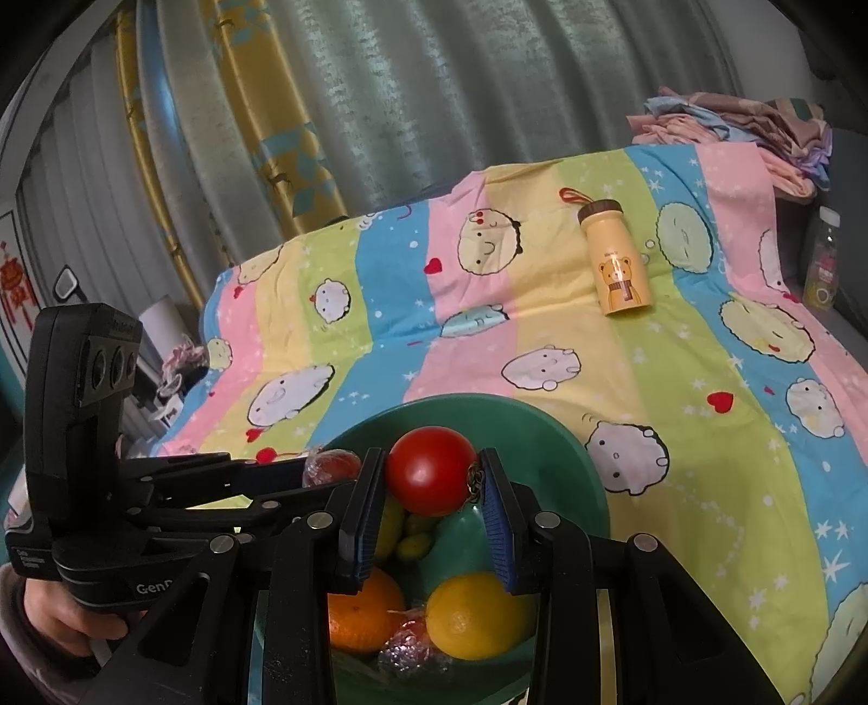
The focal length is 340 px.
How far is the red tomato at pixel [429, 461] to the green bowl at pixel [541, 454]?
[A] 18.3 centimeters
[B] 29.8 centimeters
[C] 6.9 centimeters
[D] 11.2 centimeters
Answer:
D
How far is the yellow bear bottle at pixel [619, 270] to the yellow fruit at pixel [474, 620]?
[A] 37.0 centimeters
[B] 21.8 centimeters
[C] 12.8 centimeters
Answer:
A
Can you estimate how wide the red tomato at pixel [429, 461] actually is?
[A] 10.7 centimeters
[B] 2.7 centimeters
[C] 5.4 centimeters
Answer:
B
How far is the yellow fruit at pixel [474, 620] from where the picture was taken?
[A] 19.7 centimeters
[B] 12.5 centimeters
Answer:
B
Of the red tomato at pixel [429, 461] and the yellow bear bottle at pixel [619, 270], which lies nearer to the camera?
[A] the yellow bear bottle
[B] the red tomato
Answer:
B
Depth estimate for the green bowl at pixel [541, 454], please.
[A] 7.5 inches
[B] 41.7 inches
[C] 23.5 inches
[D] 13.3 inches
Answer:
A
